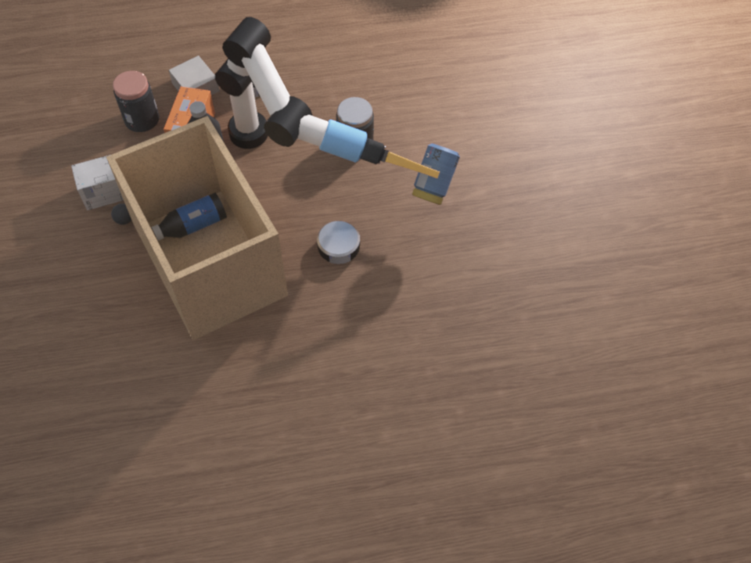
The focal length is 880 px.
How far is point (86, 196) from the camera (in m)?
1.76
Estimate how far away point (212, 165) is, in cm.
174.5
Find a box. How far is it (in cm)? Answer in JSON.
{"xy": [194, 76], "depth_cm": 192.8}
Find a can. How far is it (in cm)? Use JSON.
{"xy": [338, 242], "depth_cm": 172.7}
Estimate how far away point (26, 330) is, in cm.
166.3
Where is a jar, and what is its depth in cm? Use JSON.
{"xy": [135, 101], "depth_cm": 181.7}
